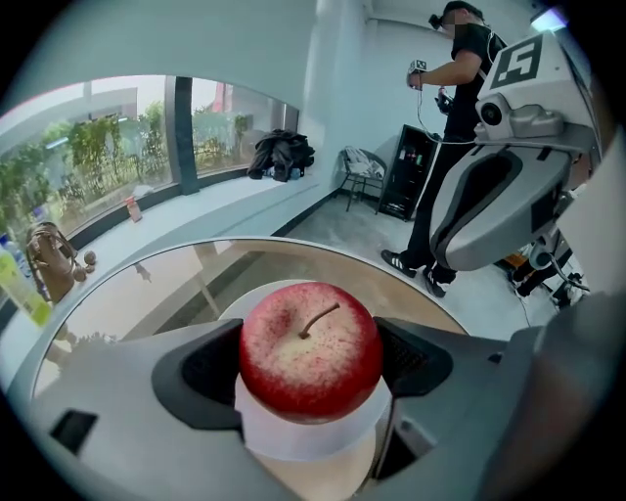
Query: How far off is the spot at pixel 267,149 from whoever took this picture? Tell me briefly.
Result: Roughly 0.92 m from the viewpoint.
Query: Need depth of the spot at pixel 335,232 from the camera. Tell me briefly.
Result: Estimated at 1.33 m.
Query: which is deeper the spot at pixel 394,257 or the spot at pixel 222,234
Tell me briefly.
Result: The more distant is the spot at pixel 394,257.
